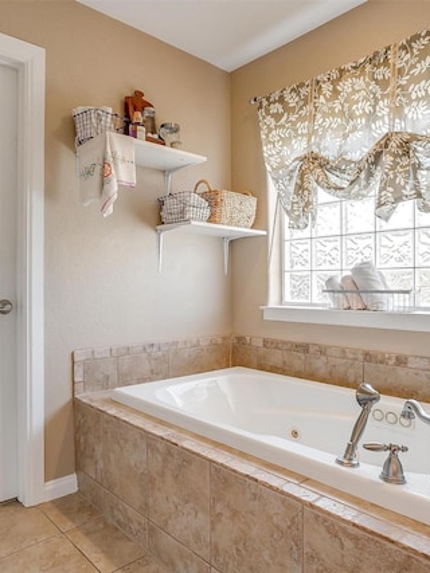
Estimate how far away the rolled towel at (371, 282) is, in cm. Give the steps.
Endpoints: (360, 262), (382, 310)
Actual span: about 26.4 cm
Apparent span = sqrt((382 - 360)^2 + (310 - 262)^2) = 53 px
Focal length: about 420 px
Depth = focal length * actual span / apparent span = 420 * 26.4 / 53 = 209.2 cm
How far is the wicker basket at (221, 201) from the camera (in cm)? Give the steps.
Endpoints: (193, 191), (257, 211)
Actual span: about 39.5 cm
Apparent span = sqrt((257 - 193)^2 + (211 - 191)^2) = 67 px
Depth = focal length * actual span / apparent span = 420 * 39.5 / 67 = 247.6 cm
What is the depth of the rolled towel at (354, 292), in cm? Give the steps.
Endpoints: (344, 275), (361, 310)
Actual span: about 19.6 cm
Apparent span = sqrt((361 - 344)^2 + (310 - 275)^2) = 39 px
Depth = focal length * actual span / apparent span = 420 * 19.6 / 39 = 211.1 cm
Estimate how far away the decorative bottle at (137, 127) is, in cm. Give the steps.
Endpoints: (138, 111), (137, 139)
Actual span: about 14.7 cm
Apparent span = sqrt((138 - 137)^2 + (139 - 111)^2) = 28 px
Depth = focal length * actual span / apparent span = 420 * 14.7 / 28 = 220.5 cm
